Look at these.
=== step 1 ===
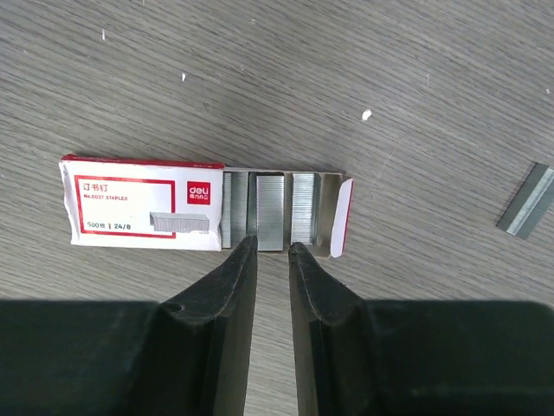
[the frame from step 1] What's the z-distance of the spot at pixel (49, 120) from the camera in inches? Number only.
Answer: 5.7
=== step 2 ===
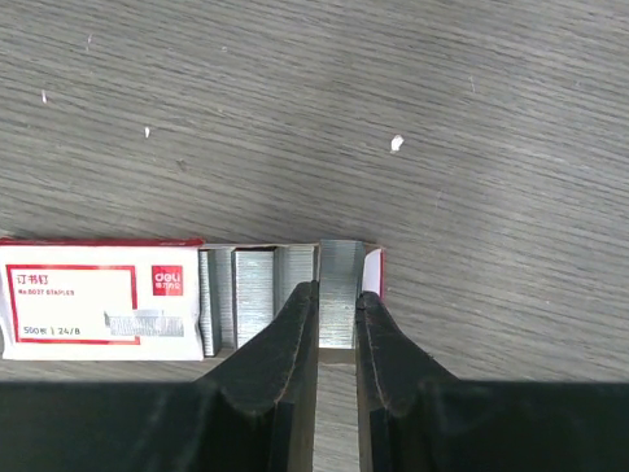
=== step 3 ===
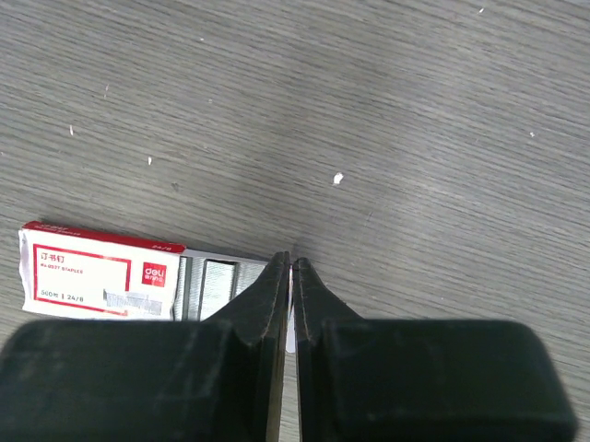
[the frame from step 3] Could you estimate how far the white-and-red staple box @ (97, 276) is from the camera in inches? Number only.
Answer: 6.1
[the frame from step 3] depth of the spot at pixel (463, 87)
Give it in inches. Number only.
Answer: 5.7
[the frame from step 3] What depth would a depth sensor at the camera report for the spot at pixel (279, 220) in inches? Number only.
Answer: 6.2
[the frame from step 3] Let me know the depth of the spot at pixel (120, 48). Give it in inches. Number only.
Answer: 5.6
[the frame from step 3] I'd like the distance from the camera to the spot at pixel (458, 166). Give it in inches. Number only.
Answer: 6.0
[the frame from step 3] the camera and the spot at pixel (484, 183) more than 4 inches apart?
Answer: Yes
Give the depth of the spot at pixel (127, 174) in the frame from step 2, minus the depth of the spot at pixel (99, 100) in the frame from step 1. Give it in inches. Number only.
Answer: 1.1
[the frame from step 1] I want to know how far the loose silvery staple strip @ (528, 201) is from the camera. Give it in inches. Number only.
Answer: 6.5
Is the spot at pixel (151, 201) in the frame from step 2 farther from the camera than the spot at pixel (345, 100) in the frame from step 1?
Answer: Yes
